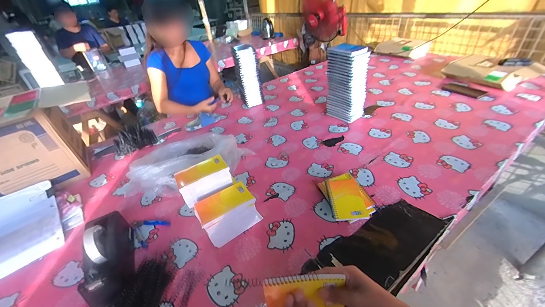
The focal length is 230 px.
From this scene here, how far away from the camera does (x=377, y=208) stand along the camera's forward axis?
1.972ft

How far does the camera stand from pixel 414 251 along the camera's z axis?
524 mm

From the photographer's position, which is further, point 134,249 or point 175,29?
point 175,29

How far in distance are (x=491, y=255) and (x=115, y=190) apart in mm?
2059

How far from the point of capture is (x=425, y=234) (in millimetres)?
554

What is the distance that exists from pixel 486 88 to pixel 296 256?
1.351m

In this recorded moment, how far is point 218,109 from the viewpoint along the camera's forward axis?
1.266 meters

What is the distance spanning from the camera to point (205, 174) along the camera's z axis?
0.588m

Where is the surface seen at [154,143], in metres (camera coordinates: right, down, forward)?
(-0.540, -0.046, 1.046)

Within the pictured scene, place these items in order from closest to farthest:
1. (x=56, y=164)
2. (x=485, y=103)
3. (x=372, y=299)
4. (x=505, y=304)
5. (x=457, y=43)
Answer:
(x=372, y=299), (x=56, y=164), (x=485, y=103), (x=505, y=304), (x=457, y=43)

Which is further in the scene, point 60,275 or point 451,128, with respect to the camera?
point 451,128

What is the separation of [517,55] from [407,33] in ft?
2.367

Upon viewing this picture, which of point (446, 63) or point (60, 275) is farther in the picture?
point (446, 63)

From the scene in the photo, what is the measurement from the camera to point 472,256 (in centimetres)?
139.7

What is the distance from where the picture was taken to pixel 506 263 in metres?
1.378

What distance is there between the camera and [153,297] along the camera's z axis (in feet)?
1.607

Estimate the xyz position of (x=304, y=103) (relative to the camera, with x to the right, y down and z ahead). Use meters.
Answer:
(0.168, -0.262, 1.208)

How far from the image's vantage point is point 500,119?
3.070 ft

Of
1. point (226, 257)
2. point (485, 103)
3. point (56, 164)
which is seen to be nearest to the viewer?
point (226, 257)

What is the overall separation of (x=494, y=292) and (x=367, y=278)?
1.490m

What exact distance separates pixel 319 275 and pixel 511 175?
2163 mm

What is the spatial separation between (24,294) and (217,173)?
0.538 meters

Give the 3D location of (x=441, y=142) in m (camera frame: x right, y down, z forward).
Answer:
(0.615, -0.042, 0.833)
